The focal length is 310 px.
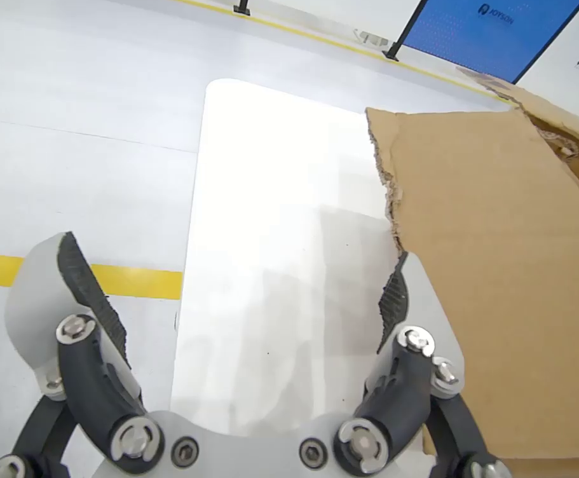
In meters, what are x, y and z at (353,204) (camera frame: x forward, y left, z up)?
(0.363, -0.072, 0.039)

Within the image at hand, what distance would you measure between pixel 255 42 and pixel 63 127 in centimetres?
158.5

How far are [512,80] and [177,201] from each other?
12.663ft

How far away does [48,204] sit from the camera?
90.1 centimetres

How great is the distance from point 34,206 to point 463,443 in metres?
1.195

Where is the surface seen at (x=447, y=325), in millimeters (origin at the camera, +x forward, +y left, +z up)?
(97, -48, -26)

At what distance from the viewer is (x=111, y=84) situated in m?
1.344

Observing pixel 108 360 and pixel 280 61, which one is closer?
pixel 108 360

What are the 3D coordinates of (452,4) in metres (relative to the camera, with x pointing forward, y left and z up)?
(2.681, -1.401, 2.015)

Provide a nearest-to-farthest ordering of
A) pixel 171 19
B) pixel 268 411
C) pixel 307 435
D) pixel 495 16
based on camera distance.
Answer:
pixel 307 435, pixel 268 411, pixel 171 19, pixel 495 16

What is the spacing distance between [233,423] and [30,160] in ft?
4.104

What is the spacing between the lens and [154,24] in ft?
6.003

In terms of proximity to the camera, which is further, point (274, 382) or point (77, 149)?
point (77, 149)

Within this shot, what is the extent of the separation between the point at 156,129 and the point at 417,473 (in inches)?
56.02

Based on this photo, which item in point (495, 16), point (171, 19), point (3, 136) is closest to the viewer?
point (3, 136)

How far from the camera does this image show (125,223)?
971mm

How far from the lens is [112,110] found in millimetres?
1249

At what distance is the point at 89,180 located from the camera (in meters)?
1.008

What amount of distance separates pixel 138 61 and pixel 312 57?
1330mm

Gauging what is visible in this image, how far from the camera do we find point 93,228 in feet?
3.003

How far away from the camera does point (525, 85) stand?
3411mm

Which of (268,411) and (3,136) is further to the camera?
(3,136)

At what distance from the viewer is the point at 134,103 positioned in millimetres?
1325
